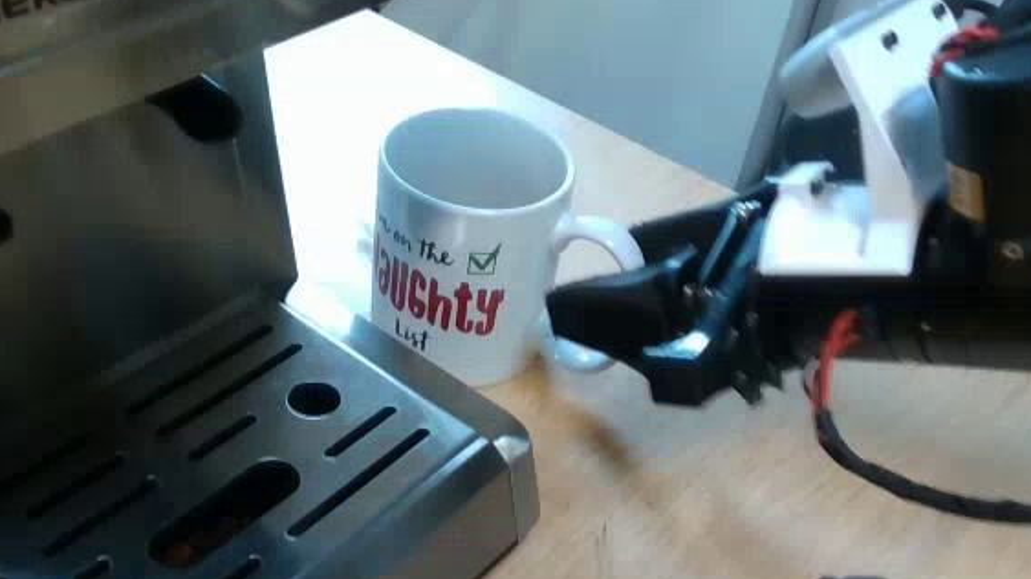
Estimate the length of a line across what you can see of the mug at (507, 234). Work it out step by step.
Actual span: about 11.3 cm
Opposite edges: (501, 379), (512, 114)
Span in the image = sqrt((512 - 501)^2 + (379 - 114)^2) = 265 px
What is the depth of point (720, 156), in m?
1.358
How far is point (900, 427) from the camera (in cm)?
50.3
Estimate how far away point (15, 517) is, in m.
0.338
